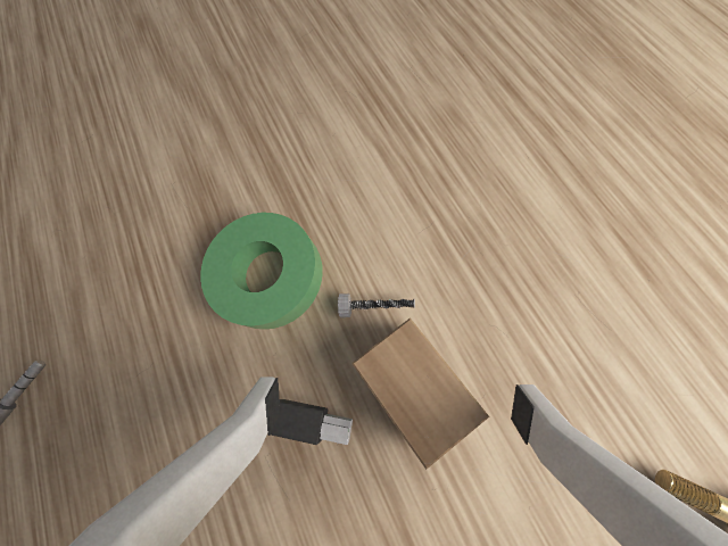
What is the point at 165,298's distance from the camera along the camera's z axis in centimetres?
21.0

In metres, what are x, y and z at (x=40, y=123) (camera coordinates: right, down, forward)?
(-0.271, -0.125, 0.266)

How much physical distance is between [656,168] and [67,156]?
0.423 meters

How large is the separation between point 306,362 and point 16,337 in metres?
0.201

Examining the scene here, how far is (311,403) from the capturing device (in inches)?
7.16

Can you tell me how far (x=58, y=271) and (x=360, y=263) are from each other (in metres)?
0.214

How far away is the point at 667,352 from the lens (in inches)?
6.68

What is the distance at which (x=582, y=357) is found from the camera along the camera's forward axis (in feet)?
0.568

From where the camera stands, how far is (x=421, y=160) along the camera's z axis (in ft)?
0.714

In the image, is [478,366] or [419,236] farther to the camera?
[419,236]

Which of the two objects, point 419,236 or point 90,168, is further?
point 90,168

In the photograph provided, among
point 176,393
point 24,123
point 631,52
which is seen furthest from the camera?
point 24,123

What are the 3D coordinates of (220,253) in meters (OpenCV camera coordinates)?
(-0.088, -0.012, 0.193)

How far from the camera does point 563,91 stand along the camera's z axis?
0.221 metres

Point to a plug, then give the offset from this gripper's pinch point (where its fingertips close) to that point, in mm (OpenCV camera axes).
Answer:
(311, 423), offset (-41, 25, 29)

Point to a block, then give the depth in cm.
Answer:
(420, 393), 14.0 cm

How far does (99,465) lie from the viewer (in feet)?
0.607

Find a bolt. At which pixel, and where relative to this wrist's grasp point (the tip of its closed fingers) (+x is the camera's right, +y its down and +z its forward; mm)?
[365, 305], offset (-12, -36, 47)

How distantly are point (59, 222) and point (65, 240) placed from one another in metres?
0.017

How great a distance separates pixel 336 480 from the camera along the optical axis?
0.170 meters
